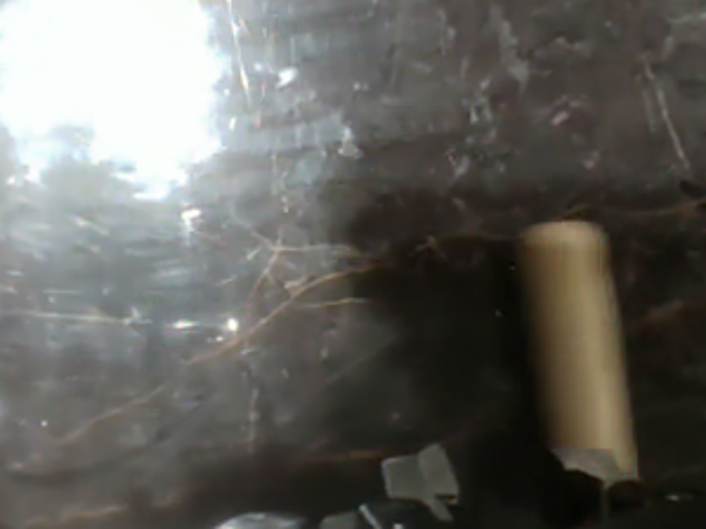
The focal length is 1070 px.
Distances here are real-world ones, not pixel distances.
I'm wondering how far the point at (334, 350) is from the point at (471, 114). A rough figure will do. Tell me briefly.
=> Around 6 cm.
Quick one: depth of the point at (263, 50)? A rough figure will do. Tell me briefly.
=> Its depth is about 22 cm.
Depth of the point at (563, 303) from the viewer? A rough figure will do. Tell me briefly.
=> Around 21 cm.
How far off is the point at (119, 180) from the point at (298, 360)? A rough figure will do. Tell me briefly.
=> Somewhere around 5 cm.
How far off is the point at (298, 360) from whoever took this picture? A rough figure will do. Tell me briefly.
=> I'd say 22 cm.
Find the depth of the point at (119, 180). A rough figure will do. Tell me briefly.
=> It's 22 cm away.
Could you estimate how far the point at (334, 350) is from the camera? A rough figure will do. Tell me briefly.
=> Somewhere near 22 cm.
